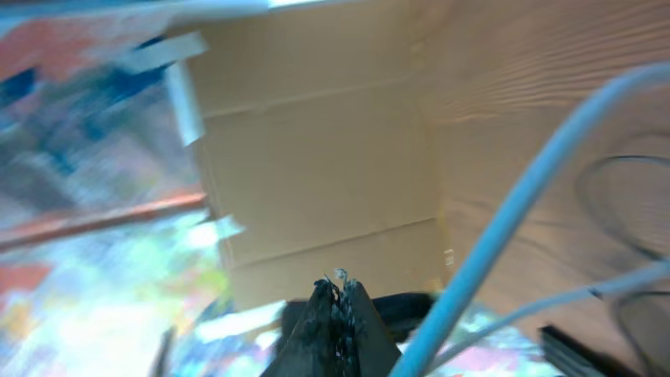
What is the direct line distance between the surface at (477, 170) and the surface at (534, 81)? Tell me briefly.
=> Roughly 0.242 m.
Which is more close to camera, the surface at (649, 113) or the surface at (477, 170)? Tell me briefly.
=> The nearer one is the surface at (649, 113).
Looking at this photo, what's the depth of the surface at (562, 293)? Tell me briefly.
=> It's about 0.558 m away.
